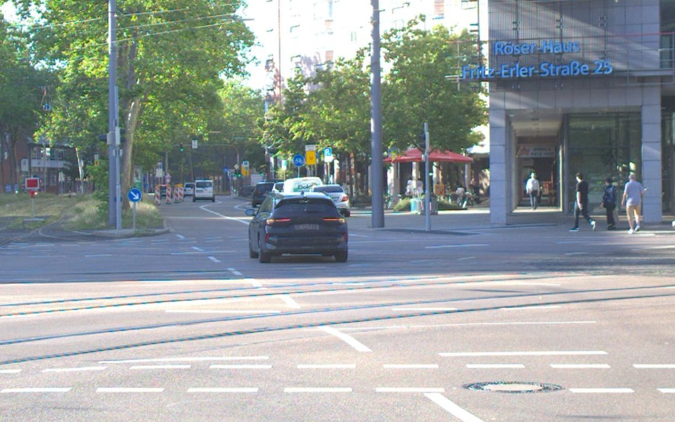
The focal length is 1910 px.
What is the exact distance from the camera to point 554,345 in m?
18.1

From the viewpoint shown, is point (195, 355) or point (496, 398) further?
point (195, 355)

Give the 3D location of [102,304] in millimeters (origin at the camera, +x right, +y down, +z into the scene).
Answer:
(-3078, 1221, 24977)

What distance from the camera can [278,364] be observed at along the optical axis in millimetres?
16305

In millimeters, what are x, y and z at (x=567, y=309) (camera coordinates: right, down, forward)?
(2774, 1184, 23106)

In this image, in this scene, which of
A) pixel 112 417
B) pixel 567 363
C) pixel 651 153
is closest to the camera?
pixel 112 417

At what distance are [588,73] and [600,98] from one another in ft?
5.17

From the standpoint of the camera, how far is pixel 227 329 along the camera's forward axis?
20.5 metres

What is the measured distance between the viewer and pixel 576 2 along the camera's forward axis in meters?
64.0

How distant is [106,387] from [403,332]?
569 cm

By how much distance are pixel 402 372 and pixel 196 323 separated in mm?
6398

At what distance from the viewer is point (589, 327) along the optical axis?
19.9m

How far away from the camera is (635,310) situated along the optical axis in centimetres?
2239

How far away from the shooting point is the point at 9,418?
1256cm

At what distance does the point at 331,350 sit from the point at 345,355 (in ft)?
2.12

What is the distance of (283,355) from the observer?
1715cm

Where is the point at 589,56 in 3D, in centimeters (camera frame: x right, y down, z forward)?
(842, -513, 6394)

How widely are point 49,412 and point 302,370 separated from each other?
3327 millimetres

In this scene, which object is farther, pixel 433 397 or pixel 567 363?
pixel 567 363

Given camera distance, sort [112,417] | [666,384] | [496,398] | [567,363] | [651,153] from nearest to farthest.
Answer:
[112,417]
[496,398]
[666,384]
[567,363]
[651,153]

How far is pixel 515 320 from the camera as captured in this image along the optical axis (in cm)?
2111

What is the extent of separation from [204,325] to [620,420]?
9.01 m

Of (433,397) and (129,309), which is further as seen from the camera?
(129,309)
